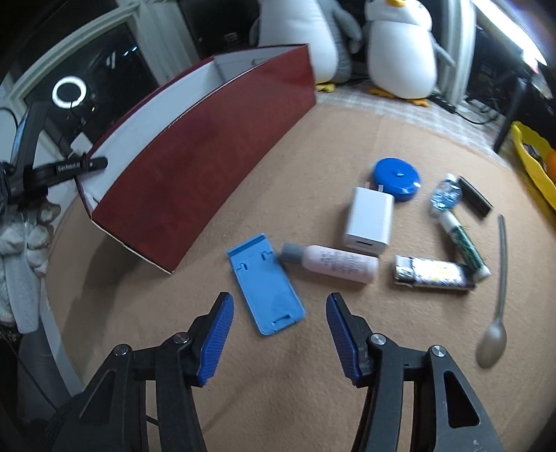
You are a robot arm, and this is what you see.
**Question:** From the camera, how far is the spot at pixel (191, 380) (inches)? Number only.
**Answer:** 2.3

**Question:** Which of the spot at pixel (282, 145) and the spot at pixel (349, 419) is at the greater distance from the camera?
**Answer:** spot at pixel (282, 145)

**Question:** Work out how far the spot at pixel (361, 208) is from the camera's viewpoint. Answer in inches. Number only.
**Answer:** 6.2

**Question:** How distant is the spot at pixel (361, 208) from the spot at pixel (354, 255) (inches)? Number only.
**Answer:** 1.5

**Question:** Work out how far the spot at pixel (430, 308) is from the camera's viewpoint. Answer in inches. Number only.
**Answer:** 5.2

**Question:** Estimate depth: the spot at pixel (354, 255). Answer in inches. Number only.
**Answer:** 5.8

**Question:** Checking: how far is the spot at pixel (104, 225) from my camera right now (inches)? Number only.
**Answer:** 4.3

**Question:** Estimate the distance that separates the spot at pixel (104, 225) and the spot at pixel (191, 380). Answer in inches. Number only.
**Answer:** 4.7

